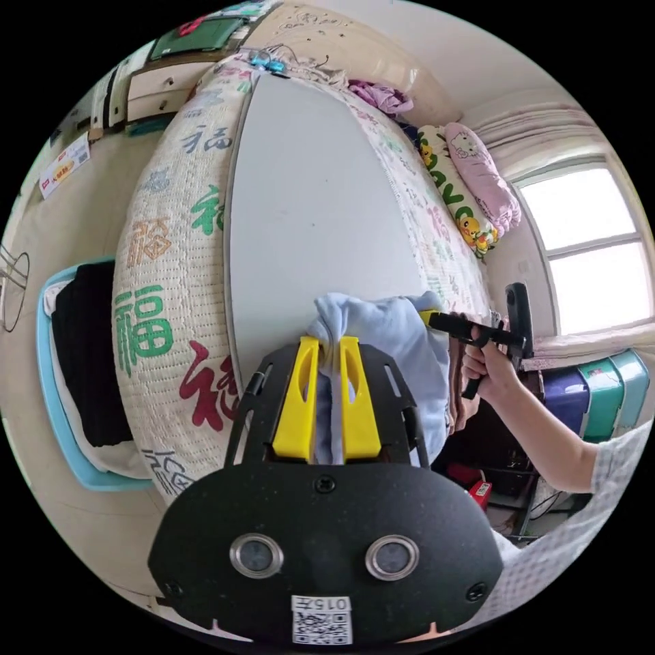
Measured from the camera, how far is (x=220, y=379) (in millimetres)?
169

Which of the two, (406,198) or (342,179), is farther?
(406,198)

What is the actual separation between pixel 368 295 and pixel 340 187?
215mm

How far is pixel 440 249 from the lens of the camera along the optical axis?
51.6 cm

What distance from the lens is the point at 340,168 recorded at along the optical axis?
0.998 ft

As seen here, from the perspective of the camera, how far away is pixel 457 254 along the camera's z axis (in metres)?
0.633

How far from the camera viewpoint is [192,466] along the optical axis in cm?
13.5

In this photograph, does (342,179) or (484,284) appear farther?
(484,284)

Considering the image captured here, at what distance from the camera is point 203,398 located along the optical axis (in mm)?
157

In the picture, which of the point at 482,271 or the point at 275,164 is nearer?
the point at 275,164

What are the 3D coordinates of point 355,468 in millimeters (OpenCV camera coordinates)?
(7, 41, 50)

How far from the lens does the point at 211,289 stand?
0.575 ft

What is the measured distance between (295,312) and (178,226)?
0.180m

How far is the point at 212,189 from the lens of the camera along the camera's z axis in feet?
0.588

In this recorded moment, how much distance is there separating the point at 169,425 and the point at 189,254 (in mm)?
178

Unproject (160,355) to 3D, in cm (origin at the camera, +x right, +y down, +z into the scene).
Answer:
(-16.3, 2.1, 13.8)

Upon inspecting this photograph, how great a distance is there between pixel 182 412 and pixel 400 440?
0.191 metres

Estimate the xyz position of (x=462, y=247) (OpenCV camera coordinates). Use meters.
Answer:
(0.611, -0.403, 0.719)

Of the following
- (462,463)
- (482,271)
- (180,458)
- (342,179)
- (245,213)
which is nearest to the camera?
(180,458)

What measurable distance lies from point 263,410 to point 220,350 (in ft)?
0.428

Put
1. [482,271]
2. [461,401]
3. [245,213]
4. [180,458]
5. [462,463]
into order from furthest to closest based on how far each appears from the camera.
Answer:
1. [482,271]
2. [462,463]
3. [461,401]
4. [245,213]
5. [180,458]

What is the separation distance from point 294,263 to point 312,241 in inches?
1.90

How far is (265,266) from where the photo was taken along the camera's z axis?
0.662 feet
